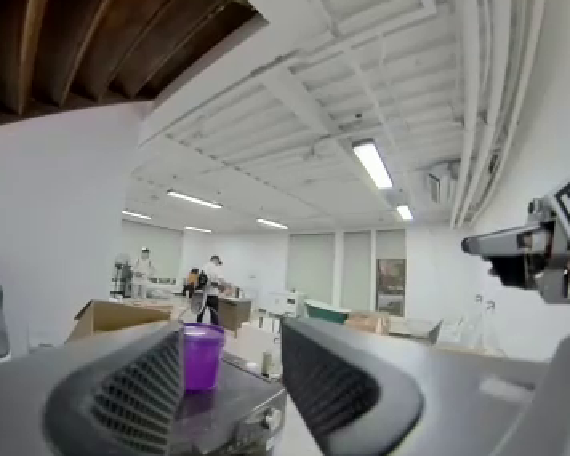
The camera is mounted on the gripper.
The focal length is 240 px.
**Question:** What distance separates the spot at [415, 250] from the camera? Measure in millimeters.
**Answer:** 6142 mm.

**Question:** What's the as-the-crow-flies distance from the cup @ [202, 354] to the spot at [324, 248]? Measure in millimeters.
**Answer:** 6081 mm.

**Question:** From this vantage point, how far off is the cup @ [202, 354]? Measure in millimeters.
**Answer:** 622 mm.

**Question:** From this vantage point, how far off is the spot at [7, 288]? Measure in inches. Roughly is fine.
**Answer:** 32 in.

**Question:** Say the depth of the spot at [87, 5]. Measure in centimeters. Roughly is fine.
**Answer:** 48 cm.

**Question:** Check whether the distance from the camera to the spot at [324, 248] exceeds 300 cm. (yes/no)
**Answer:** Yes.

